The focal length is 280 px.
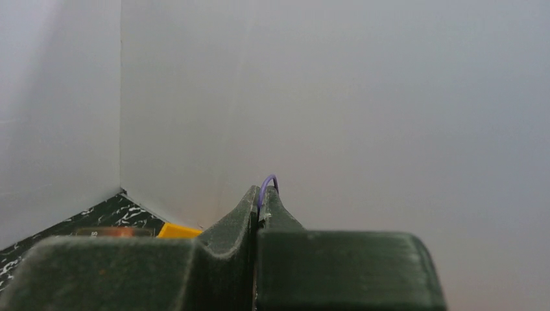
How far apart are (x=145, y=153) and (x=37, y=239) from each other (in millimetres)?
359

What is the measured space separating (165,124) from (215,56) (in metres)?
0.273

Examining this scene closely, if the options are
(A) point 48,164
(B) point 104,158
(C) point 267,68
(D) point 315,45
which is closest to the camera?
(D) point 315,45

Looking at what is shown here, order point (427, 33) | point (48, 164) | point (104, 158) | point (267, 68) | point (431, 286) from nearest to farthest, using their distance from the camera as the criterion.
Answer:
point (431, 286) → point (427, 33) → point (267, 68) → point (48, 164) → point (104, 158)

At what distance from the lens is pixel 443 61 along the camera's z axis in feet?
1.685

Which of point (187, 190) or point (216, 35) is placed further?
point (187, 190)

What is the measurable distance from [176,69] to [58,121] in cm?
33.8

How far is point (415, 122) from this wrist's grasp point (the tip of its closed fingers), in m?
0.510

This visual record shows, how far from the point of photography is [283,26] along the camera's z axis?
611mm

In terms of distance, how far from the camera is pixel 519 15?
45.7 centimetres

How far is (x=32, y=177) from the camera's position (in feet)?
2.404

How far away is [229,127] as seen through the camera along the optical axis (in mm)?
747

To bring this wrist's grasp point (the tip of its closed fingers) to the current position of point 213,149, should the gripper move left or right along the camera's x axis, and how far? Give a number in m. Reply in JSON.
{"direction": "left", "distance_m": 0.166}

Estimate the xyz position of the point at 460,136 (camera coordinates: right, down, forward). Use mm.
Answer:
(356, -42, 535)

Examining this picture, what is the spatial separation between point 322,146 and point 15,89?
2.305 feet

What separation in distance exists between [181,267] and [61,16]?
0.847 metres

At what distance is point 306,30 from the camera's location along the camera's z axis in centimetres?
59.4

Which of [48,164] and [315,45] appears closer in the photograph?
[315,45]

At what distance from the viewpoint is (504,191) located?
531mm

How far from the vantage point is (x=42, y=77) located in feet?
2.158

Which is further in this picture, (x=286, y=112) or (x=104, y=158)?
(x=104, y=158)

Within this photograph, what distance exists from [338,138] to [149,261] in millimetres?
626

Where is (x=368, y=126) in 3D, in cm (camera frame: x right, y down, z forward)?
(19.9, -6.8, 60.0)

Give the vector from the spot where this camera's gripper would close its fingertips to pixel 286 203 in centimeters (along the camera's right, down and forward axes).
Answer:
(3.8, 10.0, 59.4)

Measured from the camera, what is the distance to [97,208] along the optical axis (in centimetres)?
89.8

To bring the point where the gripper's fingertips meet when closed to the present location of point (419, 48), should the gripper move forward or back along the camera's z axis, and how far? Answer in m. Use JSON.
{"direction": "forward", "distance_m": 0.374}

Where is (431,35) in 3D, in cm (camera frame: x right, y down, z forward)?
(28.6, -22.5, 51.0)
